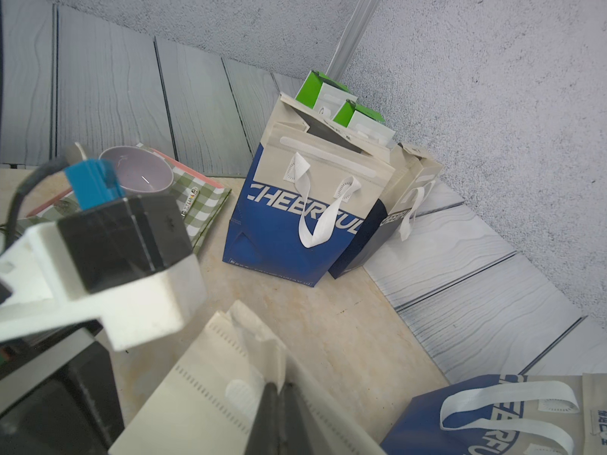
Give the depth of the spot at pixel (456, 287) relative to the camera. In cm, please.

I'd estimate 52.4 centimeters.

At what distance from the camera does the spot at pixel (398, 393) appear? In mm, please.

It's about 441 millimeters away.

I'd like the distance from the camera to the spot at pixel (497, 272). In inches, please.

Somewhere near 19.2 inches.

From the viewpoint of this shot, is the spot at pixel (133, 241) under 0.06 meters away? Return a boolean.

false

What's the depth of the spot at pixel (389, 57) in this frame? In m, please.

The camera is 0.602 meters from the spot at pixel (389, 57).

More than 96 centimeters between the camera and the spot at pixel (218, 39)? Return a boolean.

false

